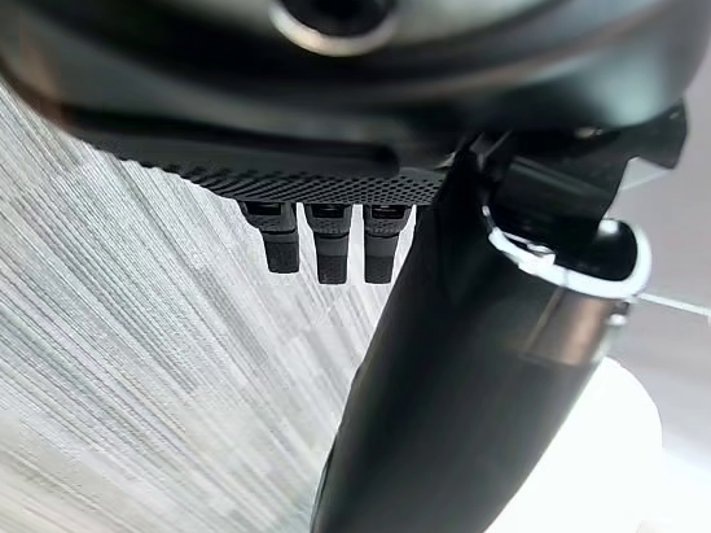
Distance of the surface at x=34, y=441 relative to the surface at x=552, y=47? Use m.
0.77m
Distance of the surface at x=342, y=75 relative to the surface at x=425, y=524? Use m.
0.07m
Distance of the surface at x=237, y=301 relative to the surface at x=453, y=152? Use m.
0.67m
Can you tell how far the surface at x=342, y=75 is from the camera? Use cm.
6cm
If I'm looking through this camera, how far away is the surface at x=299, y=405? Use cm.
89cm
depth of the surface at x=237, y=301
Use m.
0.69m
